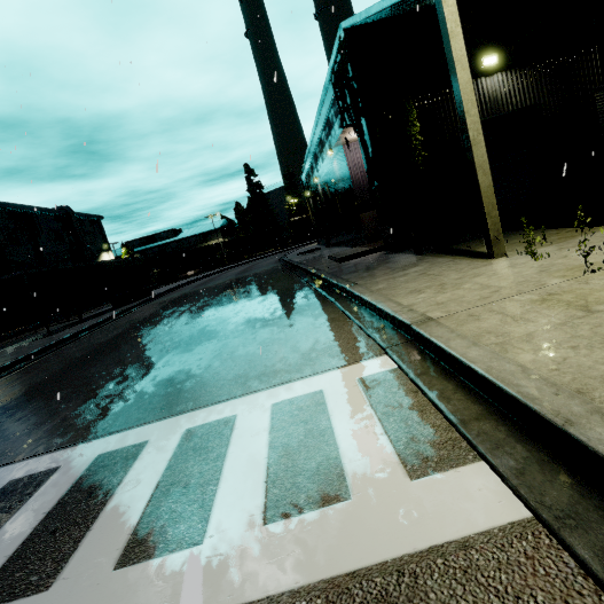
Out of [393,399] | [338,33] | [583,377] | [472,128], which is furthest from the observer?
[338,33]

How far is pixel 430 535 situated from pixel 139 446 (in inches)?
134

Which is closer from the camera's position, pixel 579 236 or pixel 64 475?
pixel 64 475

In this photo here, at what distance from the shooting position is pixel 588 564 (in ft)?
5.50

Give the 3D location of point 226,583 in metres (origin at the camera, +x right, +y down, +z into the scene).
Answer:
(-0.44, 1.63, 2.20)

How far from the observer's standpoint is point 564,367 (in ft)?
9.44

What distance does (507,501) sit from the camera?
2.18 m

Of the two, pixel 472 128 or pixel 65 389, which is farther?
pixel 65 389

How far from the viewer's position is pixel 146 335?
12.5 meters

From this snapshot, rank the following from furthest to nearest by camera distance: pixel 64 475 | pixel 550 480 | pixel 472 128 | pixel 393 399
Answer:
pixel 472 128
pixel 64 475
pixel 393 399
pixel 550 480

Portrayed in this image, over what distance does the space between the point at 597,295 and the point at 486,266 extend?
2.97 m

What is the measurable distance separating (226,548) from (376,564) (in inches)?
39.4

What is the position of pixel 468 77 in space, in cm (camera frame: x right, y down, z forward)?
(316, -427, 677)

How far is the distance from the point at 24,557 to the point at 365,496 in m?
2.70

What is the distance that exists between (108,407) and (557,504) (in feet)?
19.8

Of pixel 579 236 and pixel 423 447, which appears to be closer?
pixel 423 447

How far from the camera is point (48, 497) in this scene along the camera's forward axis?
3.74 metres

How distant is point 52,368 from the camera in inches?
441

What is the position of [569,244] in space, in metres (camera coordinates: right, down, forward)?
(5.05, -1.09, 6.84)

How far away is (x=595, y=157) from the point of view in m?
13.1

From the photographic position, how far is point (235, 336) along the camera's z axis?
8.44 meters

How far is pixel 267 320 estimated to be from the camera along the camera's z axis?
9.21 metres

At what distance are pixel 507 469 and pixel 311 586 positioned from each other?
53.2 inches
